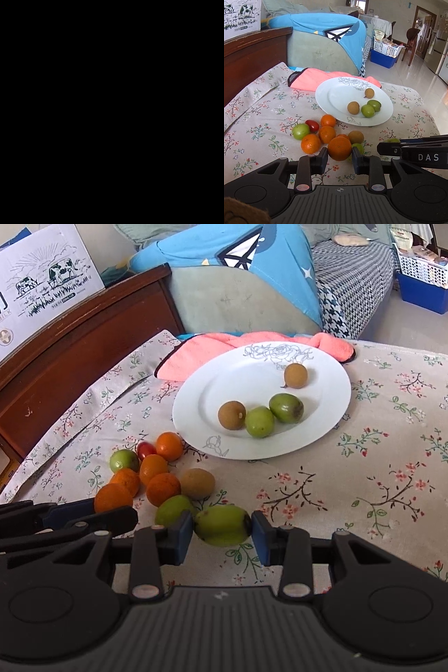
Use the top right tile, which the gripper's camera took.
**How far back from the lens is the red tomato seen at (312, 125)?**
240 millimeters

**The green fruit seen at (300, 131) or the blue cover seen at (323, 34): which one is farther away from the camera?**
the blue cover

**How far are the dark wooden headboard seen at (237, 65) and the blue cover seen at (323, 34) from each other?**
323 millimeters

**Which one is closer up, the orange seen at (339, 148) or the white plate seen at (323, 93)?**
the orange

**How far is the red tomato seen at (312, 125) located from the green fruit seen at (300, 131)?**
31 millimeters

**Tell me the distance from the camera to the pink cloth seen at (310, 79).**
373 millimeters

